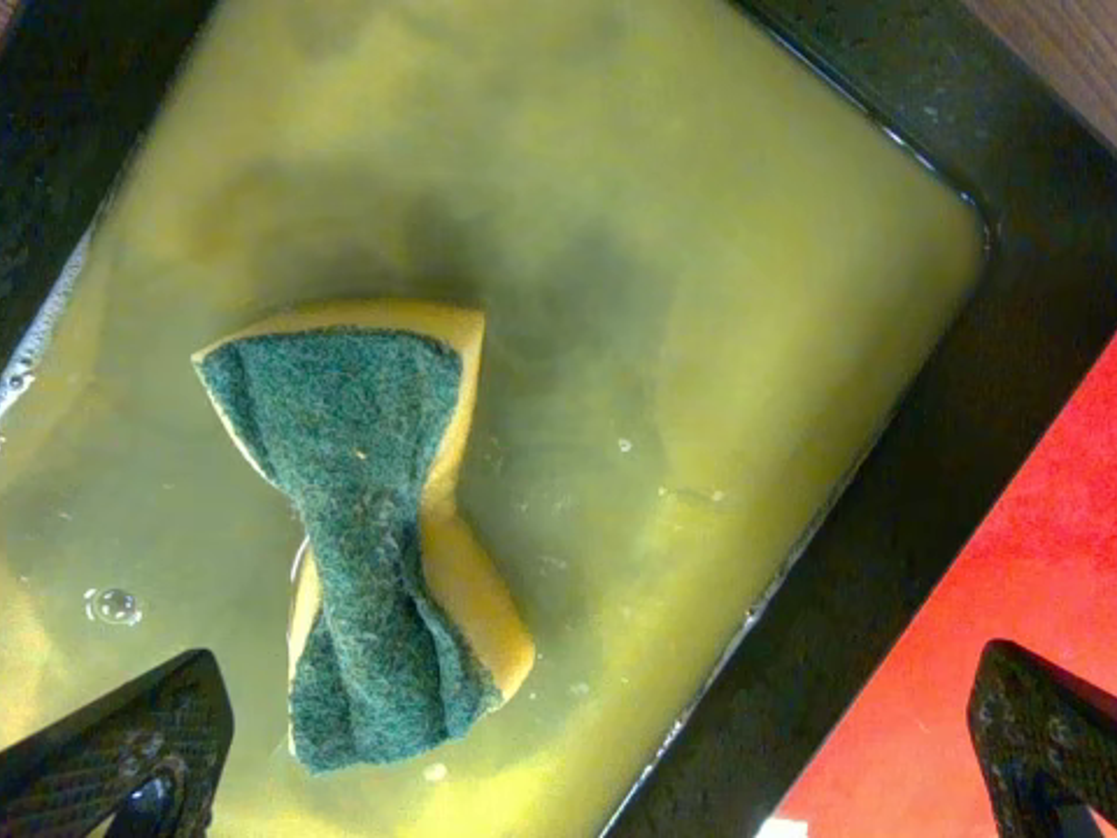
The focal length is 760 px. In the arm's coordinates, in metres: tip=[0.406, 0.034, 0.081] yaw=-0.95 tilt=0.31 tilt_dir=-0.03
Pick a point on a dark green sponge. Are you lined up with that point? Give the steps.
Dark green sponge: pixel (336, 396)
Spot straight below the gripper: (532, 485)
Gap right in the picture: about -0.038 m
Gap up in the picture: about 0.027 m
Picture right, in the arm's axes = (cos(yaw), sin(yaw)) = (cos(-0.95), sin(-0.95)) = (0.582, -0.813)
Picture up, in the arm's axes = (-sin(yaw), cos(yaw)) = (0.813, 0.582)
Move = gap right * picture right + gap up * picture up = -0.038 * (0.582, -0.813) + 0.027 * (0.813, 0.582) = (0.000, 0.047) m
New position = tip + move = (0.406, 0.034) + (0.000, 0.047) = (0.406, 0.081) m
Distance to move = sqrt(0.000^2 + 0.047^2) = 0.047 m
Lined up (within 0.02 m)? 0.047 >= 0.02, so no
